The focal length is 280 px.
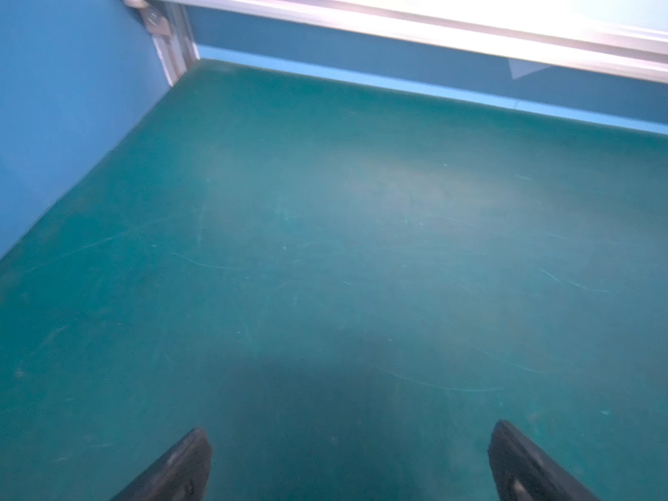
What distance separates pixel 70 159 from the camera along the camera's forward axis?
26.0cm

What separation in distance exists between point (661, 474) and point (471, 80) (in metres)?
0.356

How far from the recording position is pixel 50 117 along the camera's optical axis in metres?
0.249

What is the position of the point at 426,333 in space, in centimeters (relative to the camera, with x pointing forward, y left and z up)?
(17.4, -5.9, -5.0)

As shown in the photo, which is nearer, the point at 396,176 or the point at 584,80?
the point at 396,176

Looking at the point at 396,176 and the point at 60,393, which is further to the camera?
the point at 396,176

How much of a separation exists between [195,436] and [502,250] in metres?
0.224

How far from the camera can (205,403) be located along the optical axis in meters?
0.149

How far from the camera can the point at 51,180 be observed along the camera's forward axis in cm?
24.7

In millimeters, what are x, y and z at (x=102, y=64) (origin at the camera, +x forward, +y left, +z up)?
(287, 219, 165)

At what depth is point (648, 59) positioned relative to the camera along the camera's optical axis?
0.266 meters

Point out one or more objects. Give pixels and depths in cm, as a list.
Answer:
- tabletop (342, 217): 22.6 cm

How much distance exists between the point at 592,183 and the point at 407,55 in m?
0.231

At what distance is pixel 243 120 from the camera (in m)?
0.295

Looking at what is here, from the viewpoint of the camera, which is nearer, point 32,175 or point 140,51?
point 32,175

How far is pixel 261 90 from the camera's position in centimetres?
33.0

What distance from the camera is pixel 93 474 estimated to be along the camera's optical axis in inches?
5.17

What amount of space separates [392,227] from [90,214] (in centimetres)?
22.6
